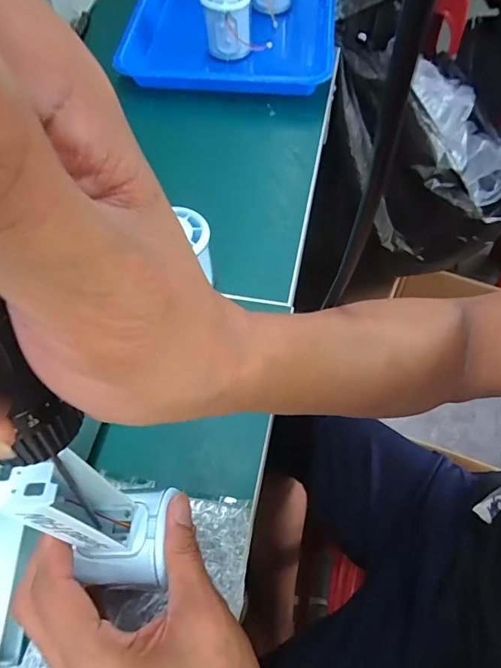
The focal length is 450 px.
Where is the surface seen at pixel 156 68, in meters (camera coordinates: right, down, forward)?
(-0.108, -0.311, 0.580)

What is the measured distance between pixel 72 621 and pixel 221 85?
1.817 feet

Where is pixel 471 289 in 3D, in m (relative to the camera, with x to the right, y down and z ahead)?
(0.454, -0.087, 0.897)

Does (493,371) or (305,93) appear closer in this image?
(493,371)

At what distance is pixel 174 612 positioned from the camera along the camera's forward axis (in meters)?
0.219

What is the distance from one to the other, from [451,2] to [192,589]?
71.85 inches

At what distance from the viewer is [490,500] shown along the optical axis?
426mm

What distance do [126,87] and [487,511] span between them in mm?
632

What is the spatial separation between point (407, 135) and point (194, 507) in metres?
0.580

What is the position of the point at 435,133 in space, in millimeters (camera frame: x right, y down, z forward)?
(268, -285, 659)

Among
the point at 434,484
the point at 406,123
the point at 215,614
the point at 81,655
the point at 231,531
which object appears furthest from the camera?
the point at 406,123

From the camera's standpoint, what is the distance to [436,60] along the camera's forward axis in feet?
2.551

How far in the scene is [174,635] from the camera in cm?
21.0

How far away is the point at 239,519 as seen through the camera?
0.300 m

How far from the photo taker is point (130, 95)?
1.917ft

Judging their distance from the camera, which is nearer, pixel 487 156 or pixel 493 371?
pixel 493 371

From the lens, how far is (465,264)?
1296 mm

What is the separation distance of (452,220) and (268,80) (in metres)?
0.357

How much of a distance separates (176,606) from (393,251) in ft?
2.250

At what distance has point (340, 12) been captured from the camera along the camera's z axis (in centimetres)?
67.3

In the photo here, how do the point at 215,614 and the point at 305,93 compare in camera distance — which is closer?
the point at 215,614

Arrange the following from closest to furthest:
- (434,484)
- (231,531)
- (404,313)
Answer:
(404,313)
(231,531)
(434,484)

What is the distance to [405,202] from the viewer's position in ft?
2.328
